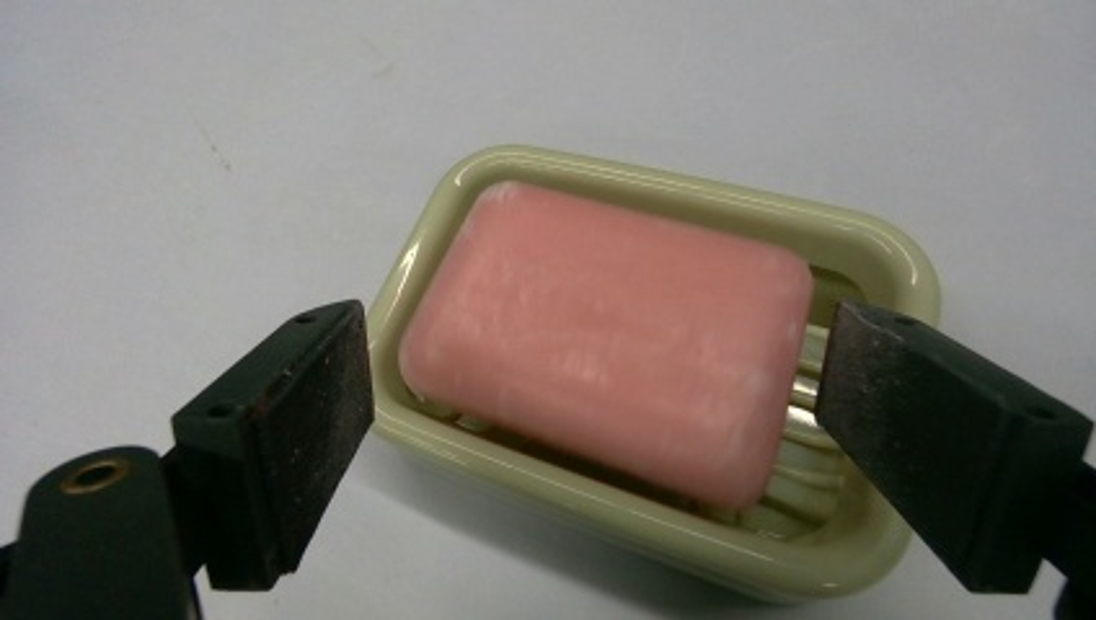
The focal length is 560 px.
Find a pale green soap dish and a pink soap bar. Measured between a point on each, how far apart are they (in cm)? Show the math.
Pale green soap dish: at (805, 548), depth ≈ 10.2 cm
Pink soap bar: at (603, 334), depth ≈ 11.1 cm
Gap in the image plane ≈ 5.3 cm
Depth gap = 11.1 - 10.2 = 0.9 cm
Distance = √(gap in the image plane² + depth gap²) = √(5.3² + 0.9²) = 5.4 cm
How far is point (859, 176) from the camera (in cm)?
17.0
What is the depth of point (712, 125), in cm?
18.8
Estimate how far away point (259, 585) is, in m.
0.066
